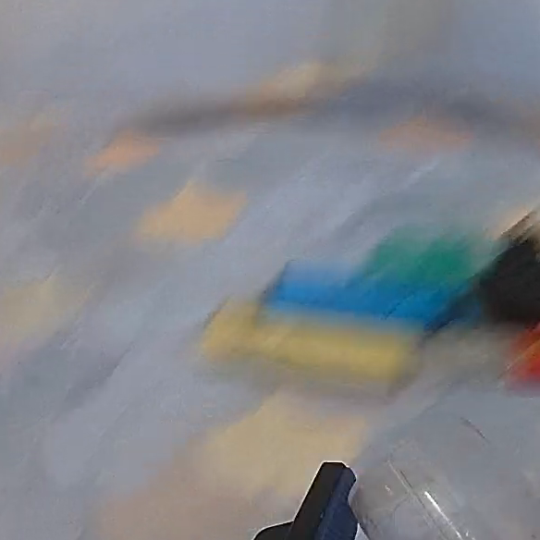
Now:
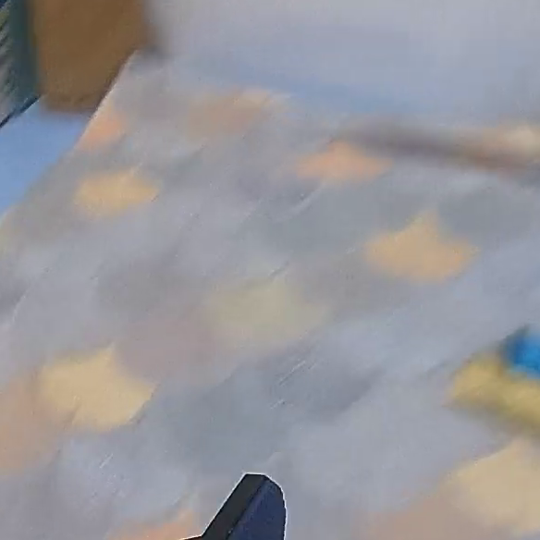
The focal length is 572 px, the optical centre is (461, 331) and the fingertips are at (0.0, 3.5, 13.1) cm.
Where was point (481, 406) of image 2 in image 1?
[236, 360]
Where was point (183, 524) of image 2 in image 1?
out of view
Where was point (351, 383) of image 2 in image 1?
[103, 364]
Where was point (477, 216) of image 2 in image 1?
[251, 167]
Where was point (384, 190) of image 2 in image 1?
[159, 166]
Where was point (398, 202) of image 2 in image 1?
[171, 174]
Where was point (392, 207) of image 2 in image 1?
[165, 181]
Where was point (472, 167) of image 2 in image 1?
[251, 121]
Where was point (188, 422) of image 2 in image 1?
out of view
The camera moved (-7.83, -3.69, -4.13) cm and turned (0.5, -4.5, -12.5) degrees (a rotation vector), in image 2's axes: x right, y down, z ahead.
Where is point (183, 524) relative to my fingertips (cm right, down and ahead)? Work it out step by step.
Same point in image 1: out of view, so can't triangulate
Depth by eye ≈ 18.4 cm
Right of the camera ≈ -10.2 cm
Down from the camera ≈ 7.1 cm
From the fingertips = (right, down, depth) - fingertips = (-10.2, 7.1, 18.4) - (0.0, 3.5, 13.1) = (-10.2, 3.6, 5.3) cm
Between the fingers? no
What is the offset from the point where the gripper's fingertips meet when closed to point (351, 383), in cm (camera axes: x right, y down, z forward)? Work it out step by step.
Same point in image 1: (103, 364)
Lens distortion: too large to triangulate
Depth by eye ≈ 24.6 cm
Right of the camera = (x - centre x) · depth / focal length = (351 - 461) · 24.6 / 572 = -4.7 cm
Down from the camera = (y - centre y) · depth / focal length = (383 - 331) · 24.6 / 572 = 2.2 cm
From the fingertips = (right, down, depth) - fingertips = (-4.7, 2.2, 24.6) - (0.0, 3.5, 13.1) = (-4.7, -1.3, 11.5) cm
Between the fingers? no
